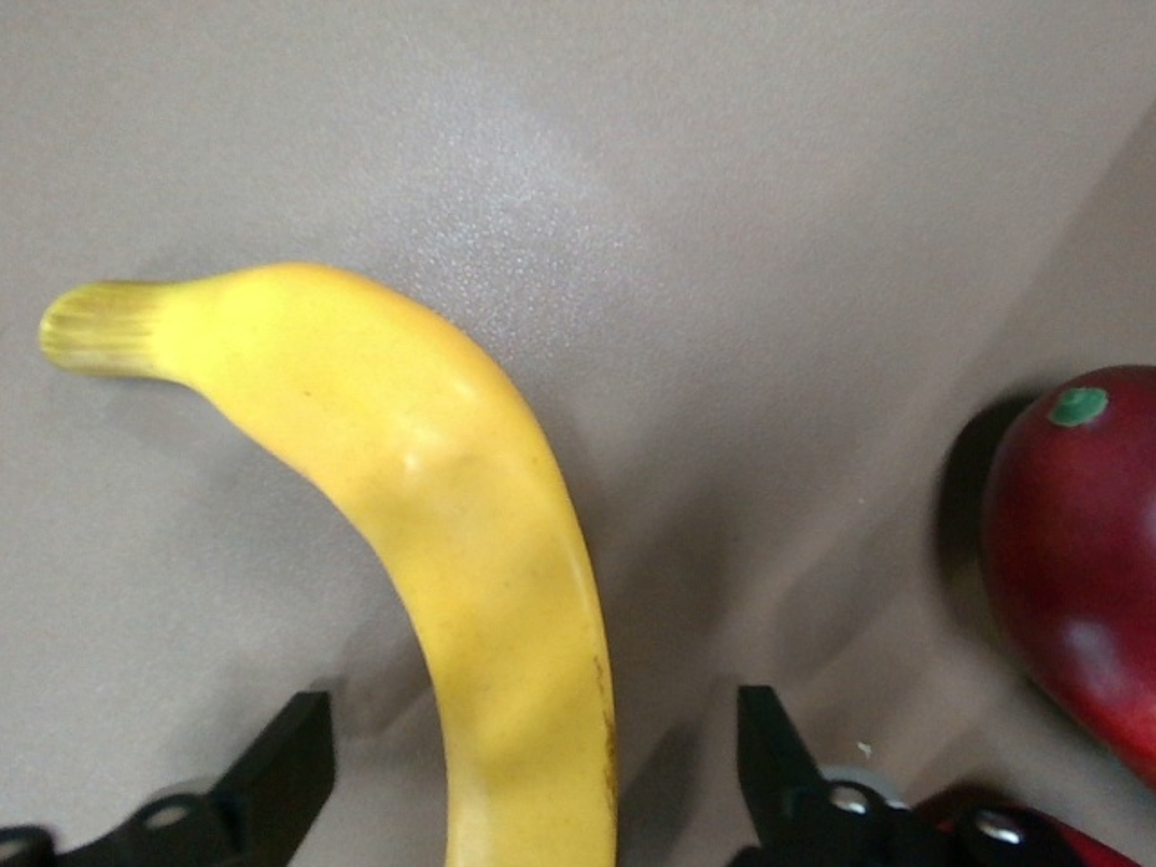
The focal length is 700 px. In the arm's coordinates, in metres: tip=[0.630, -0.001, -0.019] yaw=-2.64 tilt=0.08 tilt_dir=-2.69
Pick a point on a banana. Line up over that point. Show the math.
Banana: at (344, 374)
Where the gripper would land: (539, 706)
Offset right in the image ≈ -0.032 m
Offset up in the image ≈ 0.078 m
Image right, in the arm's axes = (cos(yaw), sin(yaw)) = (cos(-2.64), sin(-2.64)) = (-0.877, -0.481)
Image up, in the arm's axes = (-sin(yaw), cos(yaw)) = (0.481, -0.877)
Move = offset right * image right + offset up * image up = -0.032 * (-0.877, -0.481) + 0.078 * (0.481, -0.877) = (0.066, -0.053) m
Goal = tip + move = (0.630, -0.001) + (0.066, -0.053) = (0.696, -0.054) m
Distance to move = sqrt(0.066^2 + (-0.053)^2) = 0.085 m
Lined up to begin with (within 0.02 m)? 0.085 >= 0.02, so no
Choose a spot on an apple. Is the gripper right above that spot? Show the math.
Apple: at (1070, 492)
Where the gripper would land: (539, 706)
Offset right in the image ≈ 0.093 m
Offset up in the image ≈ 0.055 m
Image right, in the arm's axes = (cos(yaw), sin(yaw)) = (cos(-2.64), sin(-2.64)) = (-0.877, -0.481)
Image up, in the arm's axes = (-sin(yaw), cos(yaw)) = (0.481, -0.877)
Move = offset right * image right + offset up * image up = 0.093 * (-0.877, -0.481) + 0.055 * (0.481, -0.877) = (-0.055, -0.093) m
Goal = tip + move = (0.630, -0.001) + (-0.055, -0.093) = (0.575, -0.094) m
Distance to move = sqrt((-0.055)^2 + (-0.093)^2) = 0.108 m
Lined up (within 0.02 m)? 0.108 >= 0.02, so no
